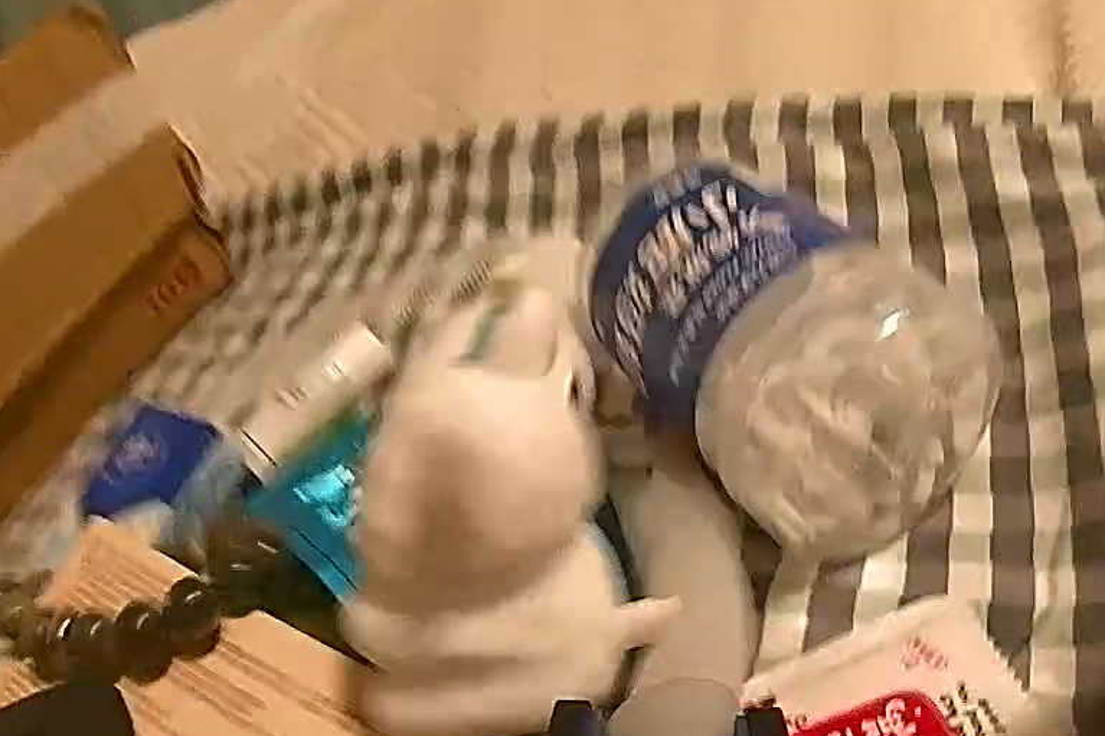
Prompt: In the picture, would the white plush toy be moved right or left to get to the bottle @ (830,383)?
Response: right

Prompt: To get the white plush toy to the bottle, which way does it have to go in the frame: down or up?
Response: up

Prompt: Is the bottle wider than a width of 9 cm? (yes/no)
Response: No.

